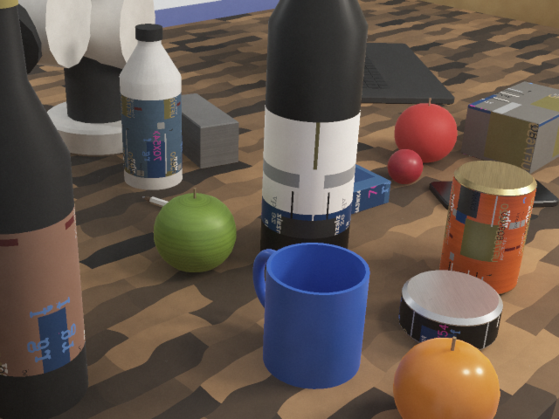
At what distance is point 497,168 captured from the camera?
0.73m

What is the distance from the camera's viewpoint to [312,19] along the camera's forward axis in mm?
651

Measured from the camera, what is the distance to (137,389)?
0.59 metres

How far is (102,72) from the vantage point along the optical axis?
0.98m

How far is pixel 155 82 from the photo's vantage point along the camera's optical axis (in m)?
0.86

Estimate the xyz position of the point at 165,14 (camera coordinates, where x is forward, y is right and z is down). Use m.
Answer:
(6.039, -0.879, -1.505)

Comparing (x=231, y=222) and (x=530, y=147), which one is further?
(x=530, y=147)

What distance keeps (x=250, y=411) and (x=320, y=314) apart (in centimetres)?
8.8

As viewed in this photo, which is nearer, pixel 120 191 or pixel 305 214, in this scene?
pixel 305 214

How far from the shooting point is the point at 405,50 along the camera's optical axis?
4.942 ft

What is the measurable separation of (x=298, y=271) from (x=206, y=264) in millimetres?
118

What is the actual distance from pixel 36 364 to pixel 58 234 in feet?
0.32

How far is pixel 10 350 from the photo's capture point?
0.53m

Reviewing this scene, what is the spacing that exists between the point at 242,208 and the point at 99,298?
0.755 feet

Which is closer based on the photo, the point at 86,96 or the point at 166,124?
the point at 166,124

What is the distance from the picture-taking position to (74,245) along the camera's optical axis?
53.1 cm

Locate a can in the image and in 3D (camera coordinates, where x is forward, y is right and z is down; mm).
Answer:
(450, 308), at (645, 141, 82)

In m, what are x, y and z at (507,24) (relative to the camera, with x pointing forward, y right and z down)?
(1.808, 0.527, -0.426)
